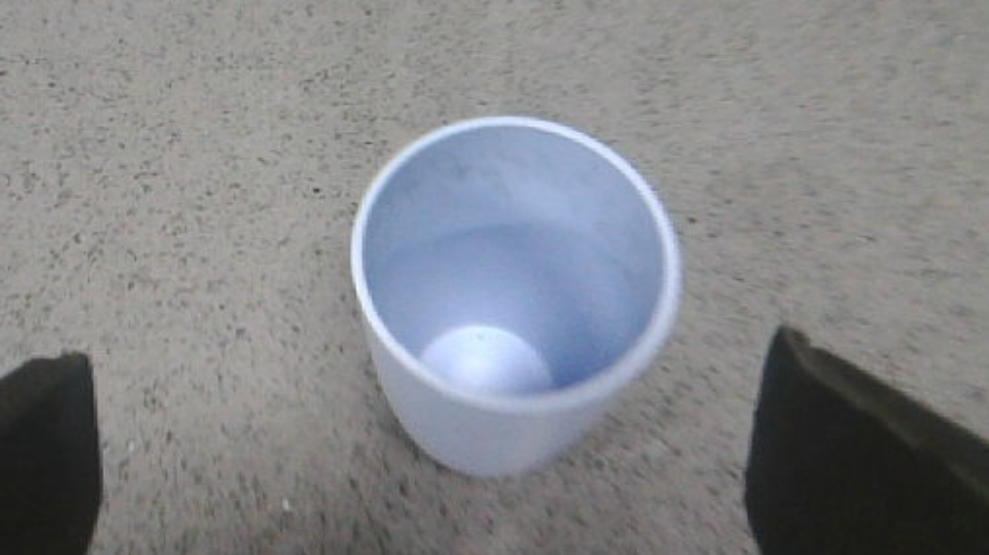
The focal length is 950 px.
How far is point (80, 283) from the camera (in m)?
0.338
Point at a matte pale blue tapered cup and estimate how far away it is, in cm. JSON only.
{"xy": [516, 291], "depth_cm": 31.2}
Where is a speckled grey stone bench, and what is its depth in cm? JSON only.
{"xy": [189, 61], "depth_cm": 39.3}
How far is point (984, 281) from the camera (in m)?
0.348
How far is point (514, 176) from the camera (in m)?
0.267
